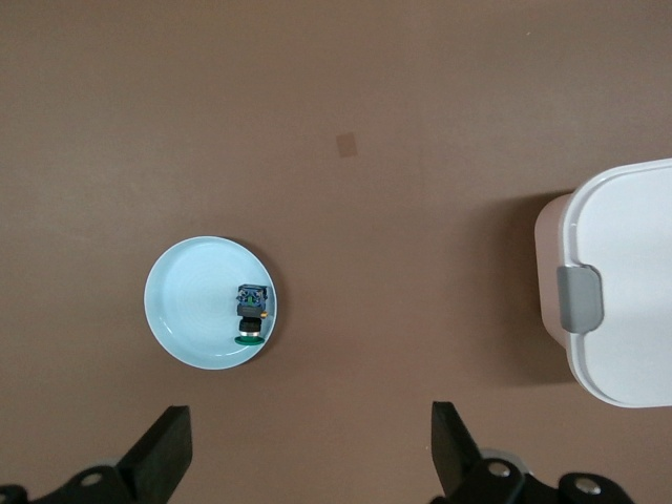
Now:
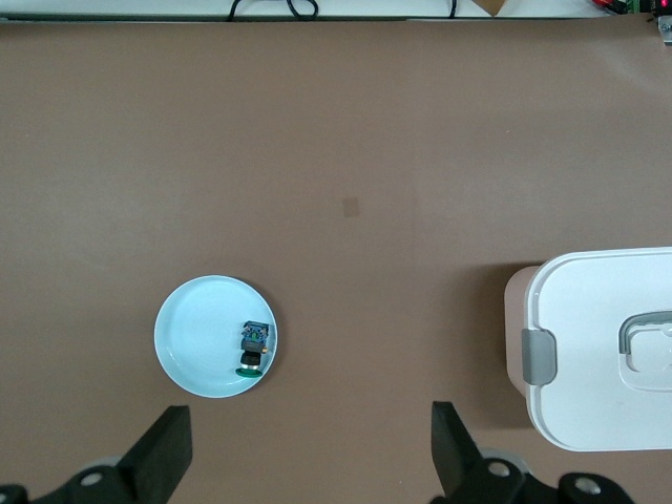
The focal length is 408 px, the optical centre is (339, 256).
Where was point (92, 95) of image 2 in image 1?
[44, 44]
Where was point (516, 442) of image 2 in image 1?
[555, 398]
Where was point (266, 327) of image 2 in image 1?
[263, 289]
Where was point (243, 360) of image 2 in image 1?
[241, 327]
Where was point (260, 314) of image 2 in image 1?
[256, 275]
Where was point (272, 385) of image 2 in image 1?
[275, 352]
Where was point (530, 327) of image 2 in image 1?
[568, 263]
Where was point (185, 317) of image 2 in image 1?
[176, 285]
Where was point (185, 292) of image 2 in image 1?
[172, 258]
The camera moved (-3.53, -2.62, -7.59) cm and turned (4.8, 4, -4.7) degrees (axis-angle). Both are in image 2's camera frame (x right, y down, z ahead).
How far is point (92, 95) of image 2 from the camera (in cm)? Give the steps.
Match in image 1: (44, 44)
Lens distortion: small
Without the rotation = (44, 44) rotated by (-4.8, -4, 4.7) degrees = (30, 52)
Disparity in x = 30 - 92 = -62 px
Pixels from centre = 30 - 339 = -309 px
Depth = (focal length × move right - pixels from centre × move ahead) / disparity = (408 × (-3.53) - (-309) × (-7.59)) / (-62) = (-1440.24 - 2345.31) / (-62) = -3785.55 / (-62) = 61.1 cm
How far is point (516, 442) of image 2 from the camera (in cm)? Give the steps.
Match in image 1: (555, 398)
Lens distortion: small
Without the rotation = (555, 398) rotated by (-4.8, -4, 4.7) degrees = (513, 448)
Disparity in y = 448 - 442 = 6 px, too small to triangulate
Estimated depth ≈ 62.7 cm
